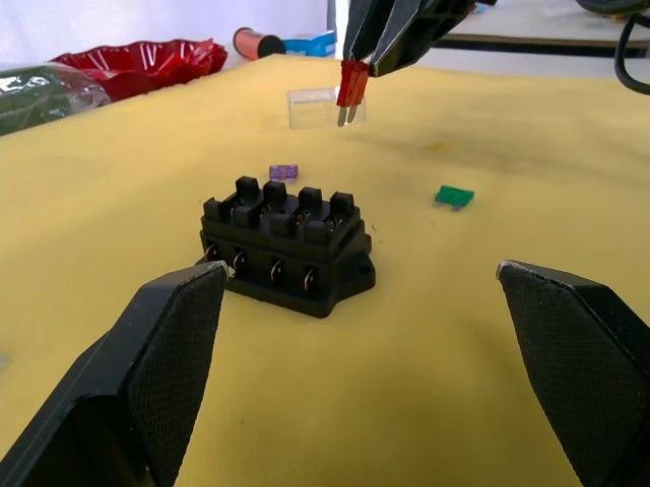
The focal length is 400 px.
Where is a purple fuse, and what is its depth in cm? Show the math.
Position in the image: (283, 172)
Opposite edges: (269, 172), (298, 172)
Size in the image = 298 − 269 = 29 px
Actual size ≈ 1.9 cm
Depth = focal length × actual size / size in the image = 400 × 1.9 / 29 = 26.2 cm
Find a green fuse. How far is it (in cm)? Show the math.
Position in the image: (453, 198)
Opposite edges: (436, 194), (470, 201)
Size in the image = √((470 − 436)² + (201 − 194)²) = 35 px
Actual size ≈ 1.9 cm
Depth = focal length × actual size / size in the image = 400 × 1.9 / 35 = 21.7 cm
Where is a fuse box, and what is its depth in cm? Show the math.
Position in the image: (286, 246)
Opposite edges: (200, 232), (371, 262)
Size in the image = √((371 − 200)² + (262 − 232)²) = 174 px
Actual size ≈ 7.6 cm
Depth = focal length × actual size / size in the image = 400 × 7.6 / 174 = 17.5 cm
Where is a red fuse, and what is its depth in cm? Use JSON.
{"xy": [350, 89], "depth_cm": 12.9}
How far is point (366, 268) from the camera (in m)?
0.169
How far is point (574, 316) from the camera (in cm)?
7.2
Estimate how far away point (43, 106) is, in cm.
40.1
